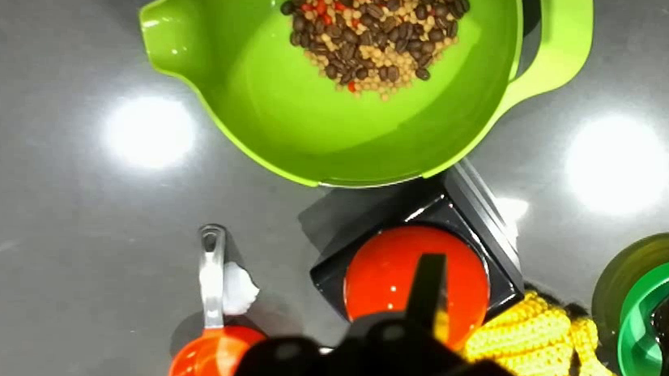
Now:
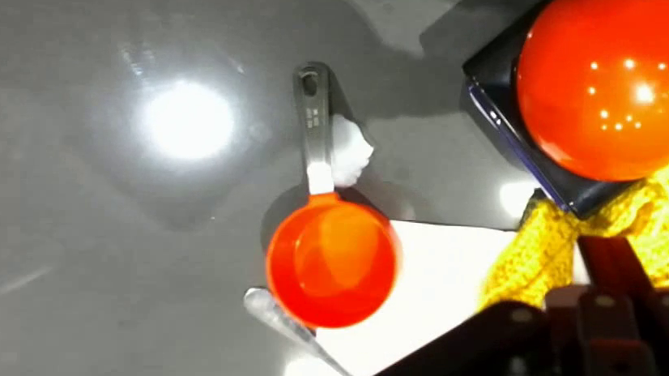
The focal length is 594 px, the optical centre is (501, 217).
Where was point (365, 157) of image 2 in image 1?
[253, 295]
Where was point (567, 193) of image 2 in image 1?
hidden
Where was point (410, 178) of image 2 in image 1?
[289, 310]
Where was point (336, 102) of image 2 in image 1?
[231, 253]
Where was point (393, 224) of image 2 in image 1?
hidden
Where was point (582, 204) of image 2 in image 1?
hidden
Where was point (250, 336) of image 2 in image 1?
out of view
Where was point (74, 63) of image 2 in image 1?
[24, 214]
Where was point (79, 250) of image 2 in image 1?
[22, 350]
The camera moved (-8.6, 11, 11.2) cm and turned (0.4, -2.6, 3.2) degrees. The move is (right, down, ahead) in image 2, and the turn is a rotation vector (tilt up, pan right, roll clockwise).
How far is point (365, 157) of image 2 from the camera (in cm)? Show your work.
Same point in image 1: (253, 295)
Lens distortion: small
Corrected for the turn = (253, 295) rotated by (-0.4, 2.6, -3.2) degrees = (289, 311)
Disparity in y = 311 - 157 = 154 px
Pixels from centre = 311 - 217 = 94 px
Depth = (focal length · move down - pixels from centre · move ahead) / disparity = (594 · 11 - 94 · 11.2) / 154 = (6534 - 1052.8) / 154 = 5481.2 / 154 = 35.6 cm
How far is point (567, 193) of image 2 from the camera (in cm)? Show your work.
Same point in image 1: hidden, so can't triangulate
Estimated depth ≈ 28.8 cm
